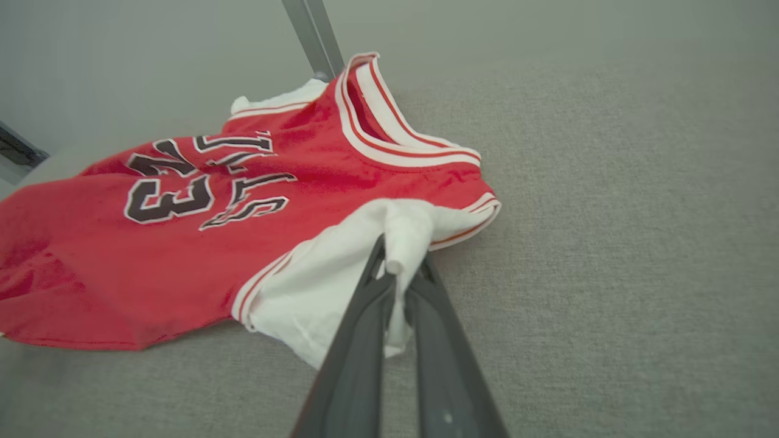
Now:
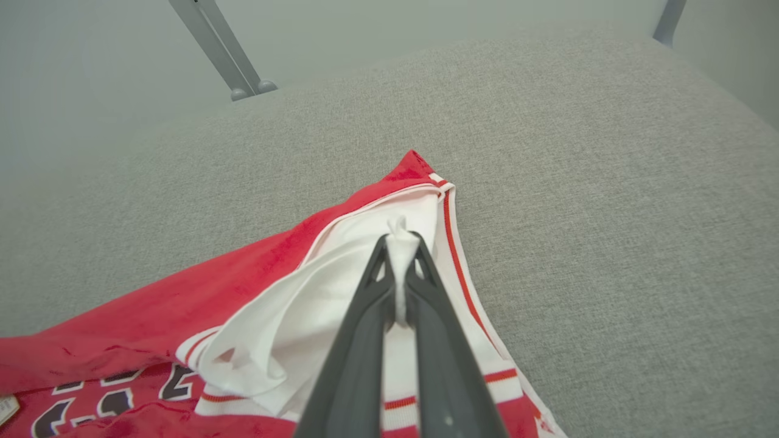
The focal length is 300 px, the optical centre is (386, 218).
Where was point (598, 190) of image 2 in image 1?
out of view
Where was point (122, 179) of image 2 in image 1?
hidden
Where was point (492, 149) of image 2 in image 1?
[661, 188]
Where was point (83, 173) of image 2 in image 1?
hidden
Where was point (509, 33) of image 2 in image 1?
[660, 47]
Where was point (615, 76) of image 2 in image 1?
out of view
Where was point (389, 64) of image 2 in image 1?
[514, 66]
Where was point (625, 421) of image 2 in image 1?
out of view
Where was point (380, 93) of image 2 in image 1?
[508, 100]
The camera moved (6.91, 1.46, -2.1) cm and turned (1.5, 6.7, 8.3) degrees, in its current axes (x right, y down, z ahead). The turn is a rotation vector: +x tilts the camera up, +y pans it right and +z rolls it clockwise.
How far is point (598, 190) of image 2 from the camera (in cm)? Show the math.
Match in image 1: out of view, so can't triangulate
Depth ~ 19.3 cm
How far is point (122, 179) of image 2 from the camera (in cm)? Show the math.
Match in image 1: hidden, so can't triangulate
Depth ~ 31.2 cm
